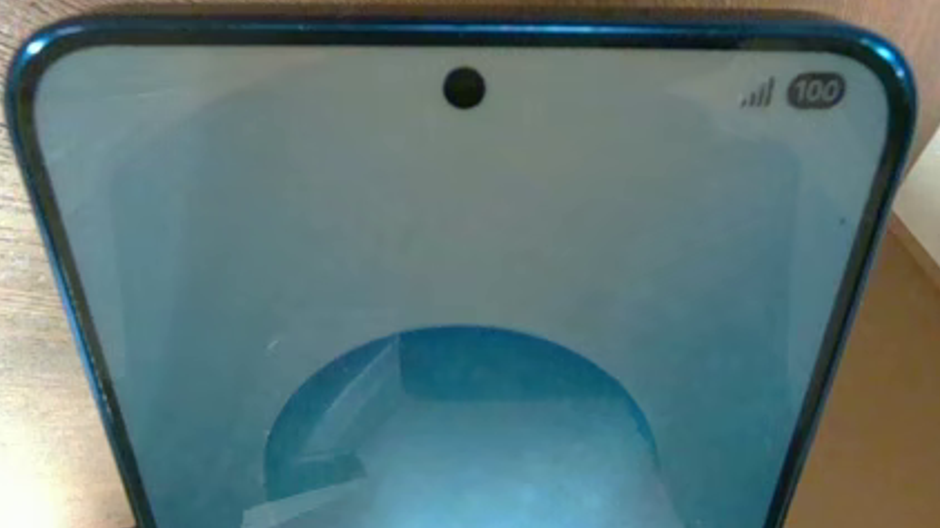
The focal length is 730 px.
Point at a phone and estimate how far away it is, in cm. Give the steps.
Pixel: (459, 248)
Edge pixels: (85, 363), (834, 363)
Span in pixels = 834 - 85 = 749 px
Real span ~ 7.6 cm
Distance = focal length * real span / span in pixels = 730 * 7.6 / 749 = 7.4 cm
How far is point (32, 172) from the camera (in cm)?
6.3
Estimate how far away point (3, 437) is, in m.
0.28
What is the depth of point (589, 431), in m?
0.08
